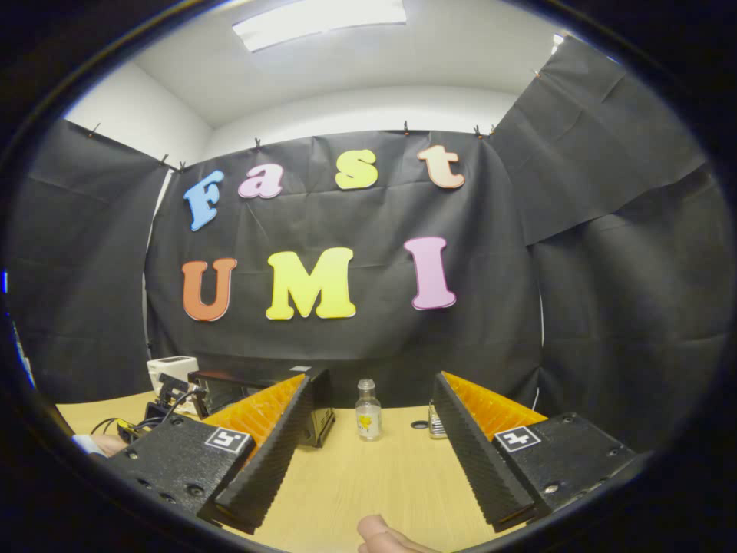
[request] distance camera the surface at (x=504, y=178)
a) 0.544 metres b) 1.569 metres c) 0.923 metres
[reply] c
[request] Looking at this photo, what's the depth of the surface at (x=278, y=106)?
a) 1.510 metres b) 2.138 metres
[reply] a
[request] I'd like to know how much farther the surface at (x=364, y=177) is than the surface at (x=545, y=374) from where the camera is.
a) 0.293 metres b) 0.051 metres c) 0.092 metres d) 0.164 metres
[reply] a
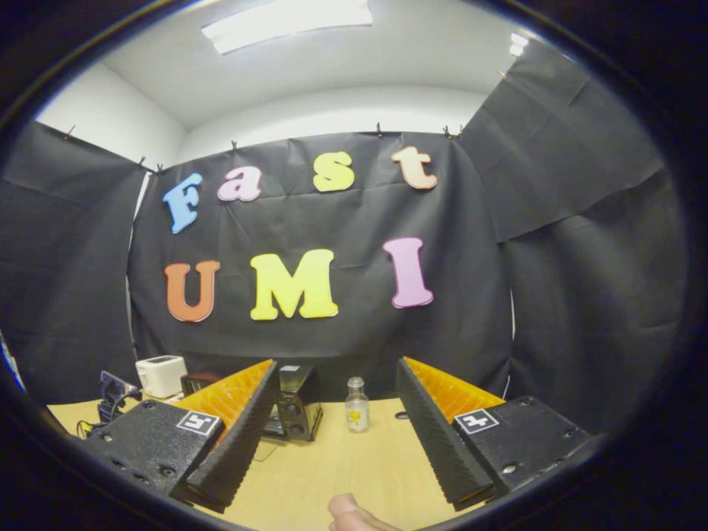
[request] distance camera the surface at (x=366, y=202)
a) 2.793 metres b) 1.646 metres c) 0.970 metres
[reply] c
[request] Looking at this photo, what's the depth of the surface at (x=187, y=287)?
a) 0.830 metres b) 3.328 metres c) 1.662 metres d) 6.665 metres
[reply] a
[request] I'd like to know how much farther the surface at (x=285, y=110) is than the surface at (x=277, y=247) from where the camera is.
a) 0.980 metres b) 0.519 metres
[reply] b
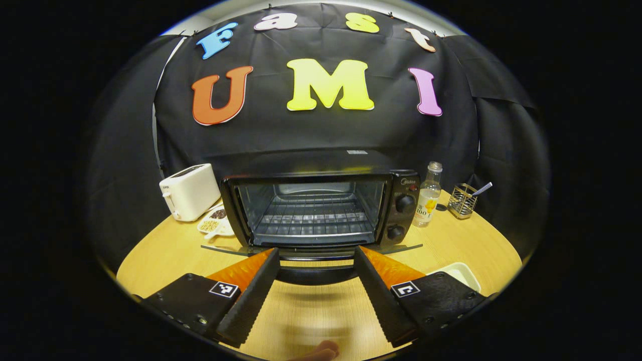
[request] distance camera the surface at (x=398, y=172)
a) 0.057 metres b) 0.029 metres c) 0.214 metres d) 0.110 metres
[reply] c
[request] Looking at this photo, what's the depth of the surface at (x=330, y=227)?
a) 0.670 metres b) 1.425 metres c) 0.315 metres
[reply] c
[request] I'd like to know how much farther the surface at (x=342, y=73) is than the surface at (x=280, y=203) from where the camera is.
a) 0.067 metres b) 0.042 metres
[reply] a
